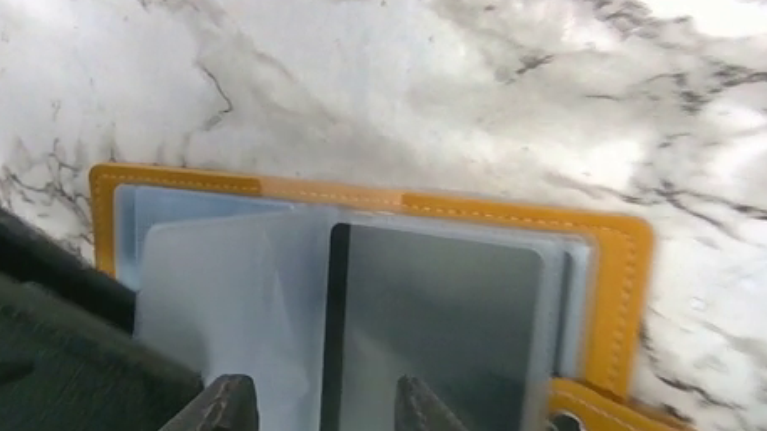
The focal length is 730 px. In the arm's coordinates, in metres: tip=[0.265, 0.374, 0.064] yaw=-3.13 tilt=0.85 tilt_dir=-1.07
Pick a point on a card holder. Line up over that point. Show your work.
Card holder: pixel (237, 250)
Spot straight below the gripper: (399, 356)
Gap right in the picture ≈ -0.025 m
Gap up in the picture ≈ 0.028 m
Picture right, in the arm's axes = (cos(yaw), sin(yaw)) = (cos(-3.13), sin(-3.13)) = (-1.000, -0.012)
Picture up, in the arm's axes = (-sin(yaw), cos(yaw)) = (0.012, -1.000)
Move = gap right × picture right + gap up × picture up = -0.025 × (-1.000, -0.012) + 0.028 × (0.012, -1.000) = (0.025, -0.028) m
Goal = tip + move = (0.265, 0.374) + (0.025, -0.028) = (0.290, 0.346) m
Distance to move = √(0.025² + (-0.028)²) = 0.038 m
Lined up before moving (within 0.02 m)? 0.038 ≥ 0.02, so no
